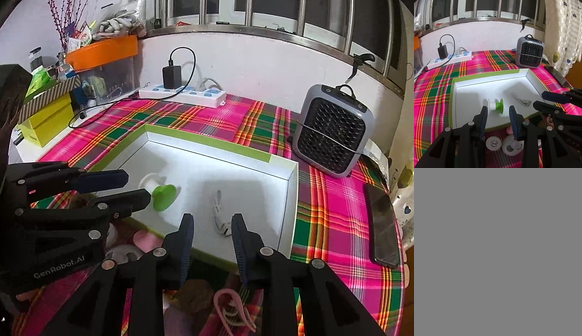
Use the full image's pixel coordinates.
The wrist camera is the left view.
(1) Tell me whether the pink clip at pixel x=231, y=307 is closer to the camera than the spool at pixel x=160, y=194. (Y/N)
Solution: Y
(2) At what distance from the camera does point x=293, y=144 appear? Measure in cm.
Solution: 26.6 cm
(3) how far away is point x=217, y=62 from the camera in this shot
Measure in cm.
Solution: 43.9 cm
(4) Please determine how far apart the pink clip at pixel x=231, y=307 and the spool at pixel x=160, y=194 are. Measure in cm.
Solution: 12.9 cm
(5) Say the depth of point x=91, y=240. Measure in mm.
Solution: 67 mm
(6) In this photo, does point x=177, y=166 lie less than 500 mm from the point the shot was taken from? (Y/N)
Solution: Y
